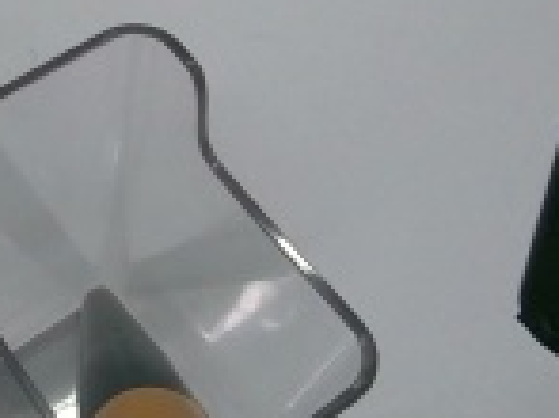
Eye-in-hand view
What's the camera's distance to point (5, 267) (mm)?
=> about 157 millimetres
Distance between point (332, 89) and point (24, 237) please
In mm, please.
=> about 128 millimetres
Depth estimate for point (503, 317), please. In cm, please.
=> about 23.0 centimetres
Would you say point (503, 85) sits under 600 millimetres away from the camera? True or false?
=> true
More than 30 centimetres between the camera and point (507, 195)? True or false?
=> false
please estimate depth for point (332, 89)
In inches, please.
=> about 10.0 inches
